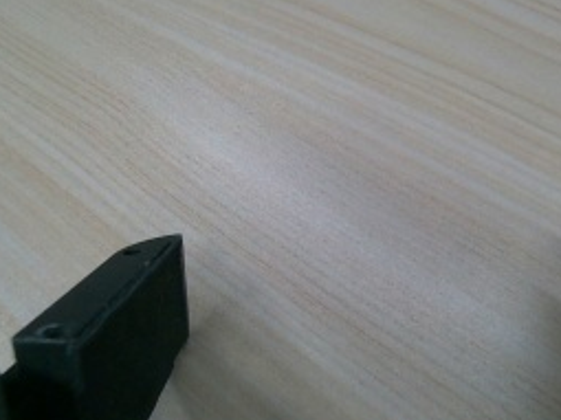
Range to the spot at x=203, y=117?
Approximately 13.6cm.
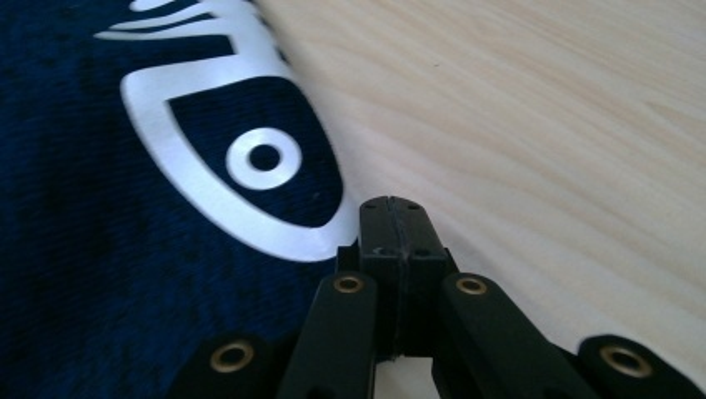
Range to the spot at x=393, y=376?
Approximately 9.3cm.
